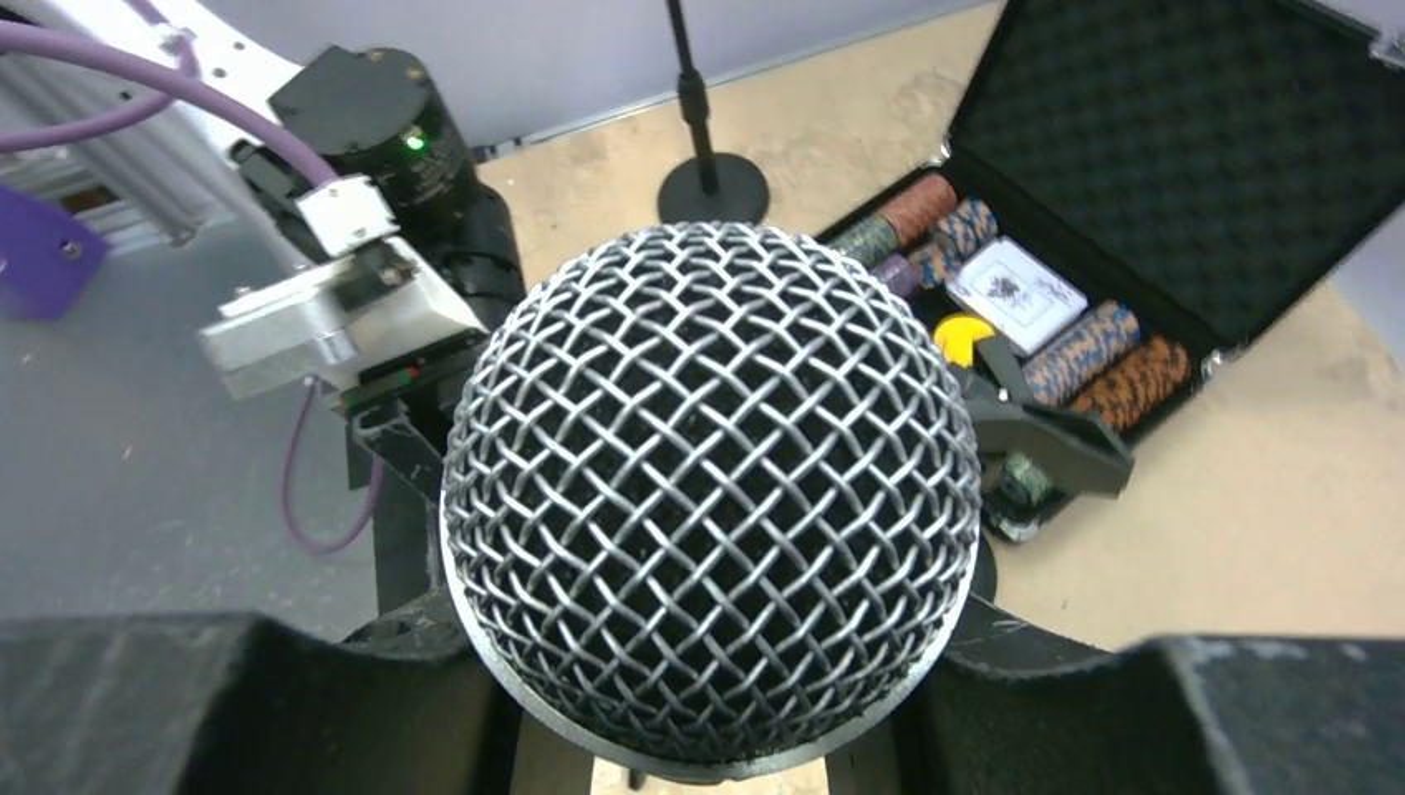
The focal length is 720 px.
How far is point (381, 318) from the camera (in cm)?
23.9
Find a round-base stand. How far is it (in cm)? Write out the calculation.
Position in the image: (739, 202)
Edges: (661, 188), (767, 186)
Size in pixels = √((767 − 661)² + (188 − 186)²) = 106 px
Real size ≈ 10.3 cm
Depth = focal length × real size ÷ size in pixels = 720 × 10.3 ÷ 106 = 70.0 cm
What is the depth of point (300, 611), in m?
0.57
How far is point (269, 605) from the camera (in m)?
0.57
